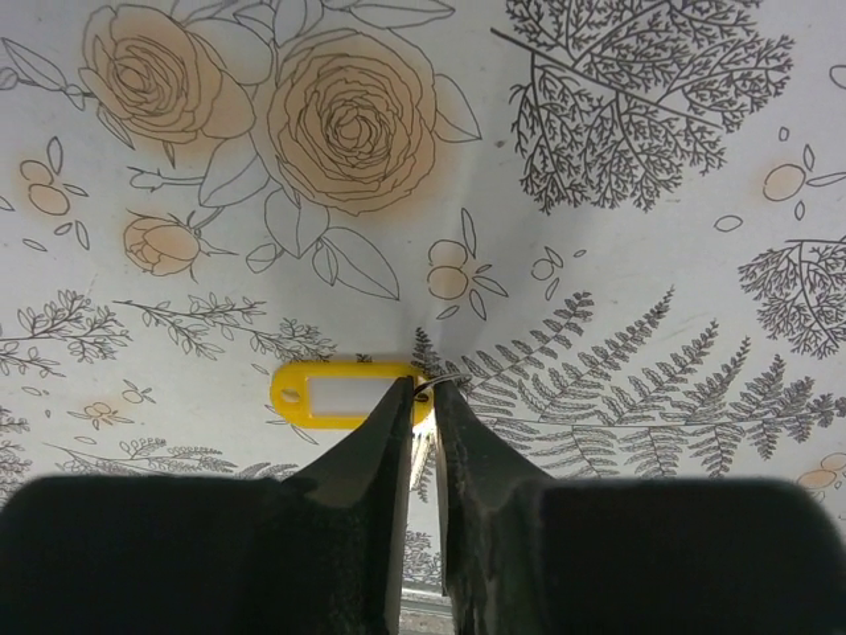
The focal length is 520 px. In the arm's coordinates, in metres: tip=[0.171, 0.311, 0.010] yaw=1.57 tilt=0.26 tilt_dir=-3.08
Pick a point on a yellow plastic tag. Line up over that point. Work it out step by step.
Yellow plastic tag: at (292, 396)
Going straight down, the gripper lands at: (425, 377)
Offset right in the picture ≈ -0.040 m
Offset up in the picture ≈ -0.005 m
Picture right, in the arm's axes = (cos(yaw), sin(yaw)) = (cos(1.57), sin(1.57)) = (0.001, 1.000)
Picture up, in the arm's axes = (-sin(yaw), cos(yaw)) = (-1.000, 0.001)
Move = offset right × picture right + offset up × picture up = -0.040 × (0.001, 1.000) + (-0.005) × (-1.000, 0.001) = (0.005, -0.040) m
New position = tip + move = (0.171, 0.311) + (0.005, -0.040) = (0.176, 0.271) m
Length of the move = √(0.005² + (-0.040)²) = 0.040 m
Lined up before the move (within 0.02 m)? 0.040 ≥ 0.02, so no
